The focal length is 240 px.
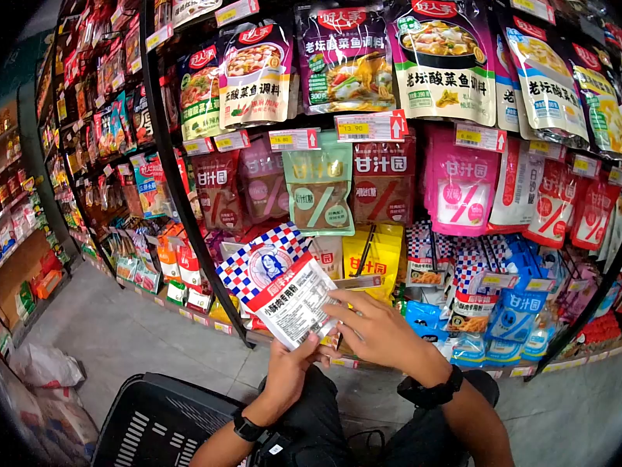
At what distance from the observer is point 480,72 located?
241 millimetres

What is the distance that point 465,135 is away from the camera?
30.7 centimetres

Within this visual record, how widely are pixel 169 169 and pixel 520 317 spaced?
100.5 centimetres

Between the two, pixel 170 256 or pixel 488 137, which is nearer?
pixel 488 137

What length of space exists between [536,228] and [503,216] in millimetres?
139

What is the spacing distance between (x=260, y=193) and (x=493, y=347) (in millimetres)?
865

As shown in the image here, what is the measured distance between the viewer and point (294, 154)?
0.516 meters

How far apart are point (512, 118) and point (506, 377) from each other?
32.04 inches

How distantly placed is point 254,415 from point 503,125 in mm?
611

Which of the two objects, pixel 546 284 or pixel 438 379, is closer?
pixel 438 379

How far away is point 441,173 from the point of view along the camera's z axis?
0.420 meters

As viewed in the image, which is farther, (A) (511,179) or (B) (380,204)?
(B) (380,204)

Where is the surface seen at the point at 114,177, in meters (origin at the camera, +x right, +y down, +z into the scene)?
(-0.926, -0.260, 0.820)

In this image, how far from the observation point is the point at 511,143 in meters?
0.325

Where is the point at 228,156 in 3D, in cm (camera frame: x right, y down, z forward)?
(-20.5, -18.8, 54.2)

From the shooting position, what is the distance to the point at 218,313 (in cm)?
90.9

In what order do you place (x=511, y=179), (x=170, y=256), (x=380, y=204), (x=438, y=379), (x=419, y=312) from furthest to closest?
1. (x=170, y=256)
2. (x=419, y=312)
3. (x=380, y=204)
4. (x=511, y=179)
5. (x=438, y=379)

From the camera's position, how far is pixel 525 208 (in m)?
0.366

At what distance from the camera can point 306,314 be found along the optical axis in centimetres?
33.8

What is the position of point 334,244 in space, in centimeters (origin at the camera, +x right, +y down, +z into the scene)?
(6.8, 3.1, 69.9)

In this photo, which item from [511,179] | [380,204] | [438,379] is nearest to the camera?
[438,379]

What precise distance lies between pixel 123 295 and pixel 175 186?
1.215 metres

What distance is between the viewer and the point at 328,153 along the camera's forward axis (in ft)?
1.671
